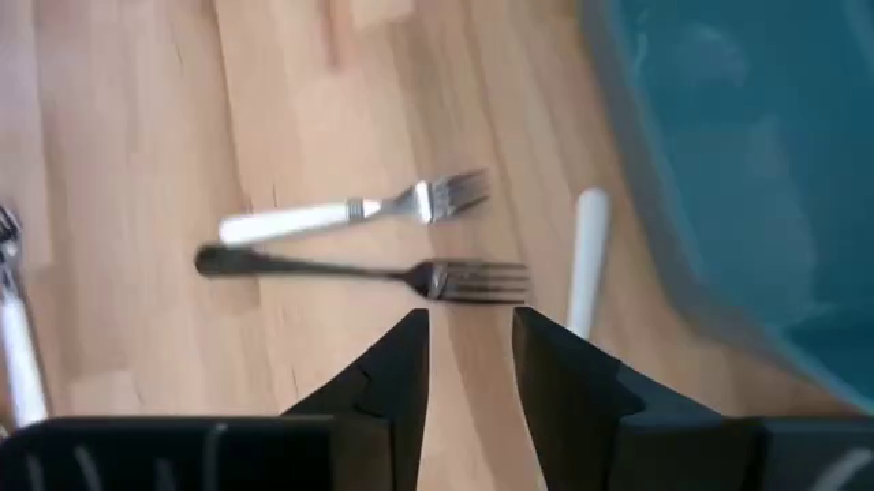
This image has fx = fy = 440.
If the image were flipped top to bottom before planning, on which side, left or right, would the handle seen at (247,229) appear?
left
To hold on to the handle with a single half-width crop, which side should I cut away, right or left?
right
